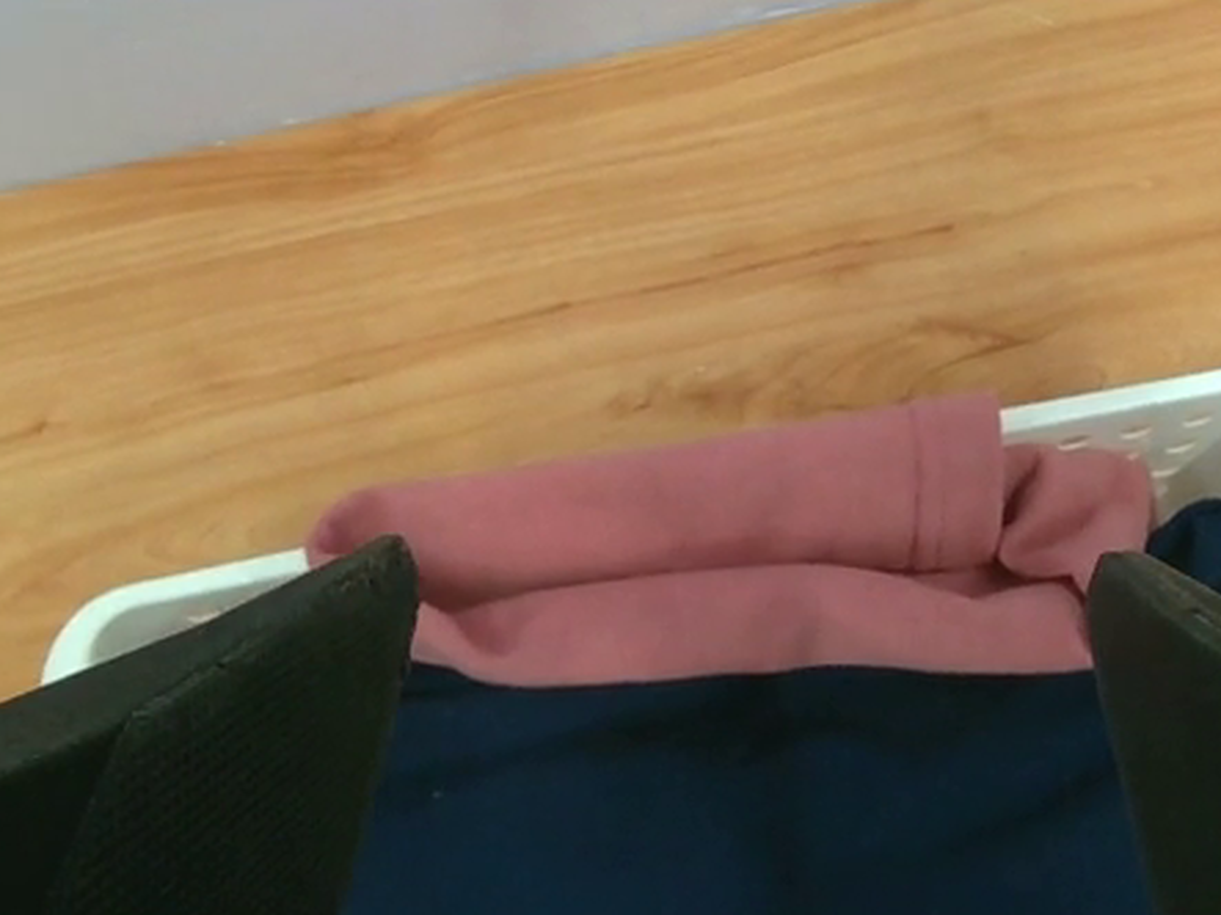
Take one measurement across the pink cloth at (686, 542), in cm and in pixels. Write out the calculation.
True size ≈ 18.1 cm
Edges: (309, 553), (1147, 529)
Size in the image = √((1147 - 309)² + (553 - 529)²) = 838 px
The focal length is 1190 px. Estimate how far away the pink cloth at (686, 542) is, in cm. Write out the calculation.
Distance from the camera = focal length · true size / size in the image = 1190 · 18.1 / 838 = 25.7 cm
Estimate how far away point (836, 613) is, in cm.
24.8
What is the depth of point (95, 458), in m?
0.370
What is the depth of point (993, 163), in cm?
38.7
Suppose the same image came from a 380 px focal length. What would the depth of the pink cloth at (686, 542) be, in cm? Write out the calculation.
Distance from the camera = focal length · true size / size in the image = 380 · 18.1 / 838 = 8.2 cm
